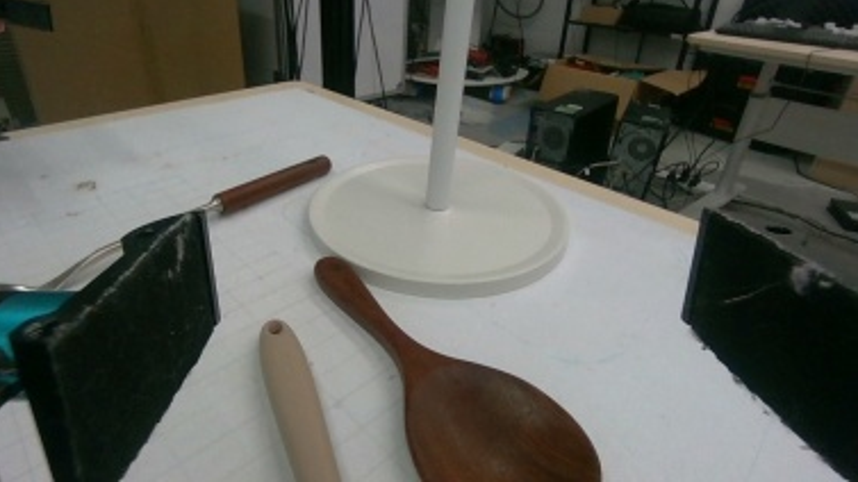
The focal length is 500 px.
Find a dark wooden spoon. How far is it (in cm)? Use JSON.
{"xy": [490, 430], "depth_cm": 21.5}
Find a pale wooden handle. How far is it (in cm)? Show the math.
Pixel: (290, 385)
Edge pixels: (274, 410), (318, 396)
Apparent size = sqrt((318 - 274)^2 + (410 - 396)^2) = 46 px
Real size: about 2.1 cm
Depth = focal length * real size / apparent size = 500 * 2.1 / 46 = 22.8 cm
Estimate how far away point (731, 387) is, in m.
0.26
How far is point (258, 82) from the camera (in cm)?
241.5
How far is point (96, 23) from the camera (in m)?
1.65
